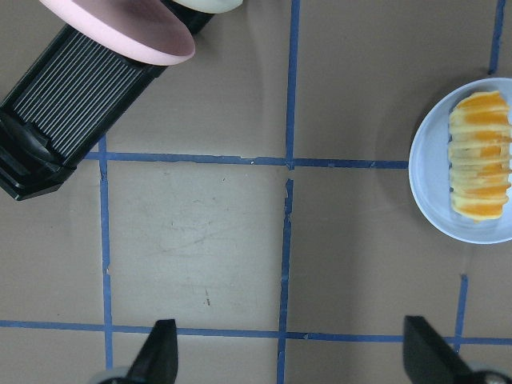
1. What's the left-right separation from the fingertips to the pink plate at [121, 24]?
Left: 12.8 centimetres
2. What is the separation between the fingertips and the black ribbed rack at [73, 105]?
Approximately 40.3 centimetres
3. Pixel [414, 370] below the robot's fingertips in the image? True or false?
True
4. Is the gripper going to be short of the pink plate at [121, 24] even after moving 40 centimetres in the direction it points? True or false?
False
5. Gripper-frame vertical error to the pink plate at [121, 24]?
Up: 18.3 centimetres
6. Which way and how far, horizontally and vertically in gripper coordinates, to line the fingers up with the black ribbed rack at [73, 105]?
Left: 23.5 centimetres, then up: 13.3 centimetres
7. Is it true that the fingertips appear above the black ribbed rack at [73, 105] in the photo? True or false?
False
